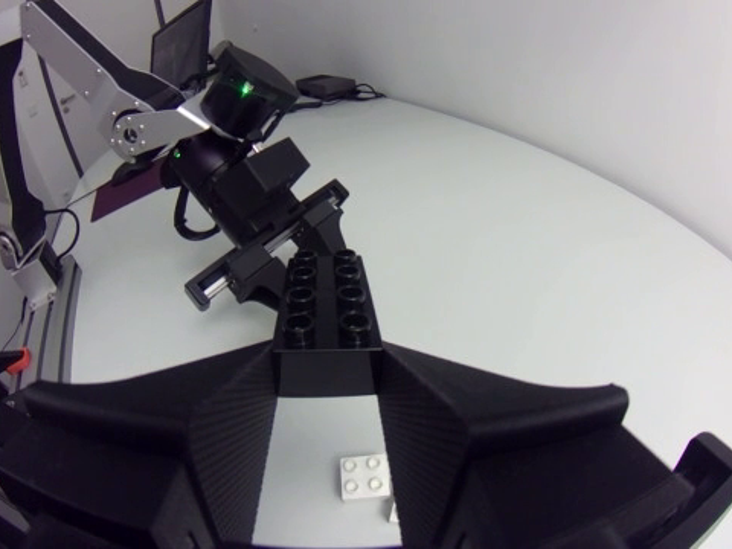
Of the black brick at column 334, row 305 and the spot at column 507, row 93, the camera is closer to the black brick at column 334, row 305.
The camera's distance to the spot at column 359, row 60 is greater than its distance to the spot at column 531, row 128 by 36cm.
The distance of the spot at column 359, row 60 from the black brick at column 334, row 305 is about 112cm.
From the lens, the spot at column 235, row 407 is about 6cm away.
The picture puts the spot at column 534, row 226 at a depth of 42cm.
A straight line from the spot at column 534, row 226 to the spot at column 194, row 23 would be 100cm long.
